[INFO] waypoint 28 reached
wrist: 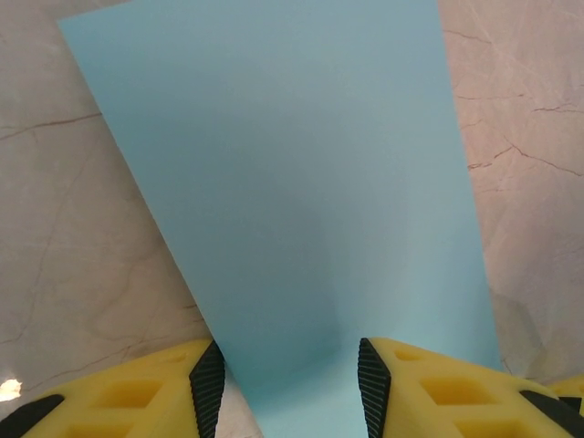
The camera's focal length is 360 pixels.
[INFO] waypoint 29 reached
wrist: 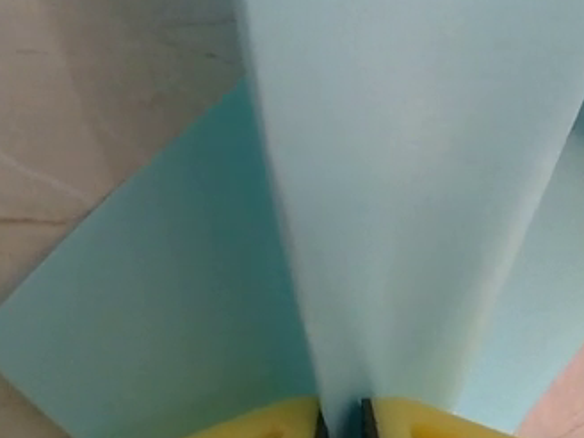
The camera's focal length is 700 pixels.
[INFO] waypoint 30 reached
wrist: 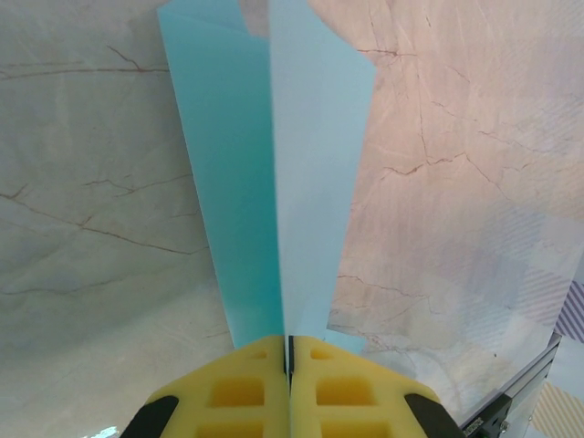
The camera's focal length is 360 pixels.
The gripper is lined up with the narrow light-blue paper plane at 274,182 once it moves zero centimetres left and three centimetres up.
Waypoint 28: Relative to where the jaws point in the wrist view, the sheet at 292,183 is four centimetres up.
